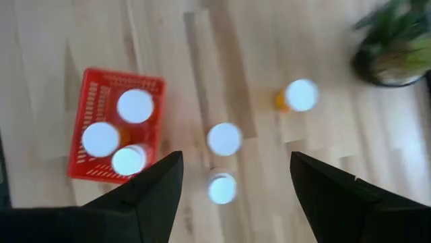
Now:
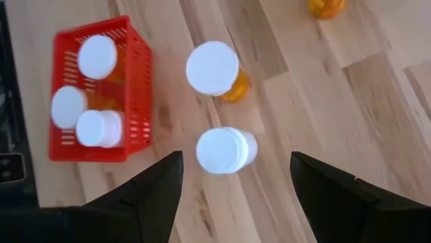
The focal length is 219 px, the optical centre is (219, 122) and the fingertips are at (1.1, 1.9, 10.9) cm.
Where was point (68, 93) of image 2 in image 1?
[102, 128]
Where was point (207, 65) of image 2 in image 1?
[224, 138]
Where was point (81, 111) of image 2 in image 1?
[116, 146]
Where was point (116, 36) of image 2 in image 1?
[149, 90]
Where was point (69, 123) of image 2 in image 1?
[102, 153]
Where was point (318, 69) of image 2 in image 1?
[272, 140]
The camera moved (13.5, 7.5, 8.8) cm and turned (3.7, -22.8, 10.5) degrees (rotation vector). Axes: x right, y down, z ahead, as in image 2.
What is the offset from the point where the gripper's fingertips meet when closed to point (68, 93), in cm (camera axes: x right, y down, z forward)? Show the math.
Match in image 1: (102, 128)
Lens distortion: small
With the camera's turn undone = (102, 128) rotated by (-3.7, 22.8, -10.5) degrees = (202, 152)
Parallax in x = 202 - 68 = 134 px
Pixels from centre = 202 - 219 = -17 px
Depth = (focal length × move right - pixels from centre × move ahead) / parallax = (219 × 13.5 - (-17) × 8.8) / 134 = (2956.5 - (-149.6)) / 134 = 3106.1 / 134 = 23.2 cm
Right of the camera ≈ -16.2 cm
Down from the camera ≈ -3.1 cm
From the fingertips = (right, down, depth) - fingertips = (-16.2, -3.1, 23.2) - (1.1, 1.9, 10.9) = (-17.3, -5.0, 12.3) cm
Is that point where the fingertips would close? no
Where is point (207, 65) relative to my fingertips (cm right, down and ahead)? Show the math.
Match in image 1: (224, 138)
Lens distortion: small
With the camera's turn undone = (224, 138) rotated by (-3.7, 22.8, -10.5) degrees = (322, 145)
Parallax in x = 322 - 207 = 115 px
Pixels from centre = 322 - 219 = 103 px
Depth = (focal length × move right - pixels from centre × move ahead) / parallax = (219 × 13.5 - 103 × 8.8) / 115 = (2956.5 - 906.4) / 115 = 2050.1 / 115 = 17.8 cm
Right of the camera = (x - centre x) × depth / focal length = (207 - 219) × 17.8 / 219 = -1.0 cm
Down from the camera = (y - centre y) × depth / focal length = (65 - 122) × 17.8 / 219 = -4.6 cm
From the fingertips = (right, down, depth) - fingertips = (-1.0, -4.6, 17.8) - (1.1, 1.9, 10.9) = (-2.1, -6.5, 6.9) cm
Is that point where the fingertips would close? no
